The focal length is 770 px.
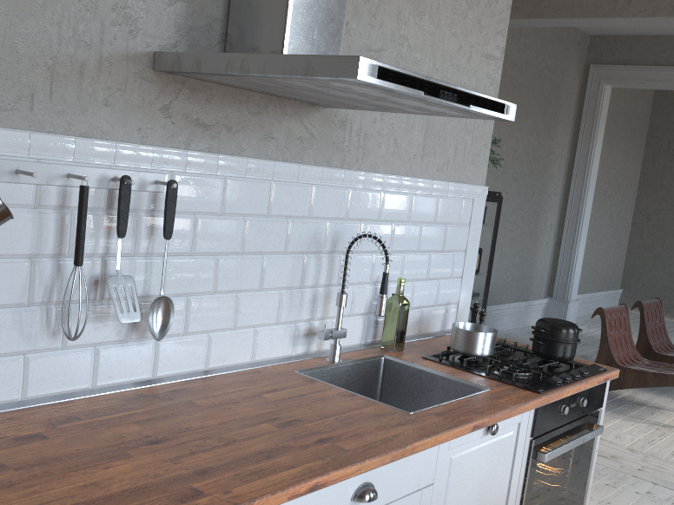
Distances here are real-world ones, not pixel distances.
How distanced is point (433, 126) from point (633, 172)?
8.05 metres

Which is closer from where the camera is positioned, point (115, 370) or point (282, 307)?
point (115, 370)

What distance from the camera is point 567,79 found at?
8.31m

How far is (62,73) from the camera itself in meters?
1.92

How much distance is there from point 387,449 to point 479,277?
4601 mm

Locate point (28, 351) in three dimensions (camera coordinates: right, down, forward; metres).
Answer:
(-0.75, 0.24, 1.92)

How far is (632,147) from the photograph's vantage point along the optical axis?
33.1 ft

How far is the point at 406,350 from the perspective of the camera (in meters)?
2.95

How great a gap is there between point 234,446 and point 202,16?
1189 millimetres

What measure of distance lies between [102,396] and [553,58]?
7.03 meters

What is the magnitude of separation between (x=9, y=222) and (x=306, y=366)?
108 cm

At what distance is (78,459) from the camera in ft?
5.37

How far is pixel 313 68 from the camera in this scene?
1722 mm

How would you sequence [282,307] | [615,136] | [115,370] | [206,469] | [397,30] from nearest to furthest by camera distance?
[206,469] < [115,370] < [282,307] < [397,30] < [615,136]

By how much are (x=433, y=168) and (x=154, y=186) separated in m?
1.41

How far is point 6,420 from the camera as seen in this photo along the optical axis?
181 cm

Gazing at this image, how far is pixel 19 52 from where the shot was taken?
183 cm

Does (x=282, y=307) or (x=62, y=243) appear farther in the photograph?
(x=282, y=307)

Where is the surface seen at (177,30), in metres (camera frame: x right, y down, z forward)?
(-0.43, -0.60, 2.14)

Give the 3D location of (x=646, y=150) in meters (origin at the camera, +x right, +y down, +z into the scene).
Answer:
(4.26, -1.41, 10.41)

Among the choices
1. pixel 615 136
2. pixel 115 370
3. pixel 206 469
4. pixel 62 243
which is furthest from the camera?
pixel 615 136

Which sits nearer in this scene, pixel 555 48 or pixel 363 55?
pixel 363 55

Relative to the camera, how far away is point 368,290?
291 cm
